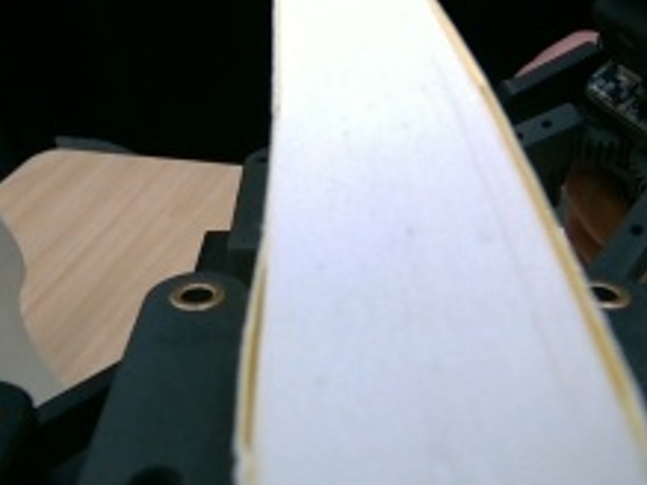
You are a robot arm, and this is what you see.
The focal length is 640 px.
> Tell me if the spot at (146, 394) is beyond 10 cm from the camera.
no
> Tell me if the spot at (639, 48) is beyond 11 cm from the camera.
yes
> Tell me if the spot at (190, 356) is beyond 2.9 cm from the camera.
yes
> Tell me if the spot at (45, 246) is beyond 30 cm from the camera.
yes
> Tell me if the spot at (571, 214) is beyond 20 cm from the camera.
yes
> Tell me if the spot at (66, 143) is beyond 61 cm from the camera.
yes
